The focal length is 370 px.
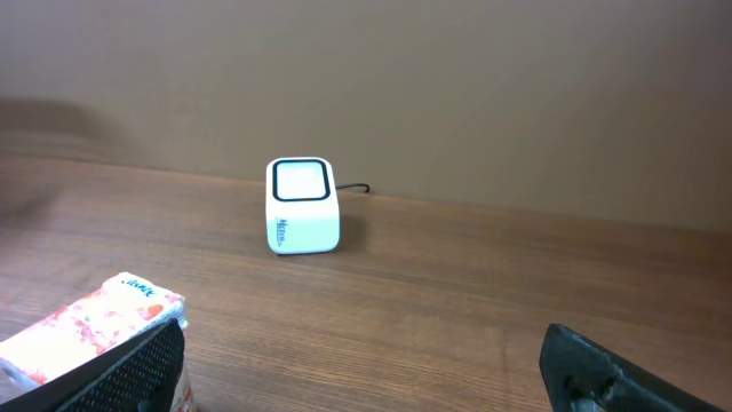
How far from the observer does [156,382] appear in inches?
3.26

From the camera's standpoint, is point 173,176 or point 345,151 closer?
point 345,151

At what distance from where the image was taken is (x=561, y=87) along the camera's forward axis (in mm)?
515

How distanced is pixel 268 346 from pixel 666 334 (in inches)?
15.06

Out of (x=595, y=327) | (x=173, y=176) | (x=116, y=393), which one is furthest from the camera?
(x=173, y=176)

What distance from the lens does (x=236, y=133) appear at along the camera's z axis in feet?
2.132

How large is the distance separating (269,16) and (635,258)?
613 mm

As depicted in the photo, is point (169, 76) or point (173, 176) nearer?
point (169, 76)

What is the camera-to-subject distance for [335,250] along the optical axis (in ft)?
1.564

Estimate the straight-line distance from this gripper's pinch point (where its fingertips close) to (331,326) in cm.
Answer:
27.5

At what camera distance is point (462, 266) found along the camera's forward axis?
1.487 feet

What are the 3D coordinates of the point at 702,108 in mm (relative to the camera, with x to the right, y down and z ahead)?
(454, -129, 490)

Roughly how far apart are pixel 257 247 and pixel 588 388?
0.440m

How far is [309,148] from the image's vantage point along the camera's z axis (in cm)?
63.3

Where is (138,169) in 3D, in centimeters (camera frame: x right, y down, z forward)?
(-43.0, -6.7, 71.0)

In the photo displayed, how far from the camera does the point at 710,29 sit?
454 mm

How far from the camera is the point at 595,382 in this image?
2.88 inches

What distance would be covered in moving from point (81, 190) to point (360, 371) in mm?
583

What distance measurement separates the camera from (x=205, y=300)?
382 mm

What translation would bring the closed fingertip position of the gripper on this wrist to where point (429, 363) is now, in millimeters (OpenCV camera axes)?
(58, 102, 225)

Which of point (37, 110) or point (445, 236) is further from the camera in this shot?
point (37, 110)

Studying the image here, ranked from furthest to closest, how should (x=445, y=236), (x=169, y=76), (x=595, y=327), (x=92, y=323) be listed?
(x=169, y=76)
(x=445, y=236)
(x=595, y=327)
(x=92, y=323)

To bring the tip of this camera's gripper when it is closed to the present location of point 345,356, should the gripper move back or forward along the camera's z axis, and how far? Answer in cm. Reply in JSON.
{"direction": "forward", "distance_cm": 22.9}

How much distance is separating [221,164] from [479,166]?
456mm

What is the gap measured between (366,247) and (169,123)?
447 millimetres

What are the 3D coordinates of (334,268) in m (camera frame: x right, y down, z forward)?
(-0.033, 0.076, 0.443)

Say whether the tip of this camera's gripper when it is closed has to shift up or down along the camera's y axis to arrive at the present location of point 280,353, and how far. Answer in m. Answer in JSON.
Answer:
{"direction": "down", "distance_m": 0.095}
